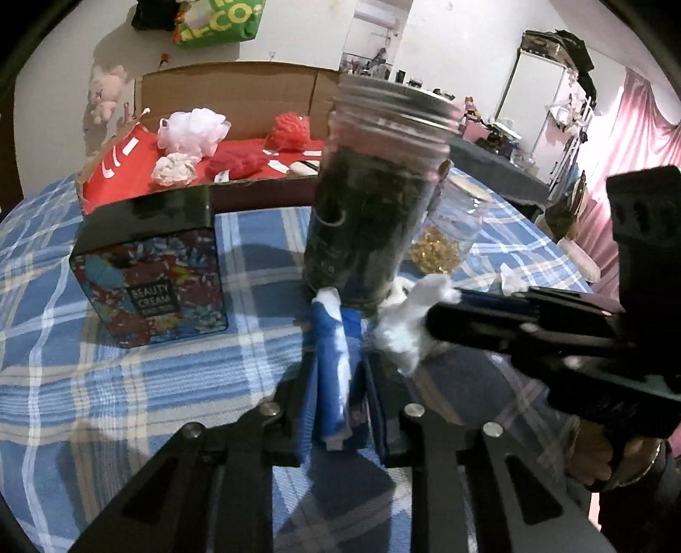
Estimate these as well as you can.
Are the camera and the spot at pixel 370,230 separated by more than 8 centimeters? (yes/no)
yes
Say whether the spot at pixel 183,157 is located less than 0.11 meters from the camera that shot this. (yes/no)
no
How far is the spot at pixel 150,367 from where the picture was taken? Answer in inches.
roughly 4.0 inches
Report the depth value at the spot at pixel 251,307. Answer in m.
roughly 0.144 meters
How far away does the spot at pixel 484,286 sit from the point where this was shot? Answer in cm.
roughly 21.2 centimeters
